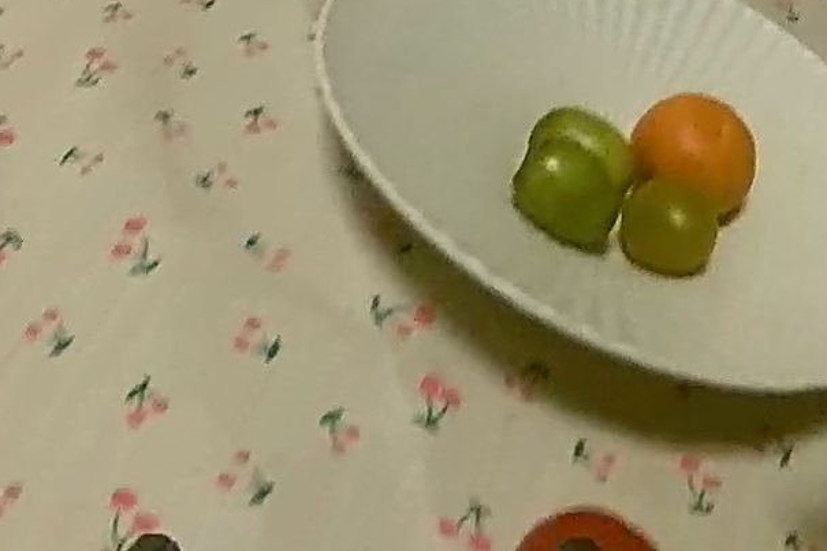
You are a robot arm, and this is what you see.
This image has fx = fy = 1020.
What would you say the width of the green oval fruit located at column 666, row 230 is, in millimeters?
31

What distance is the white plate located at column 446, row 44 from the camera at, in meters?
0.331

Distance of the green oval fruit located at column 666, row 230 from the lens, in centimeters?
29.7

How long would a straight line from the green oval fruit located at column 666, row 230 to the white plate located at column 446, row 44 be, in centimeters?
9.7

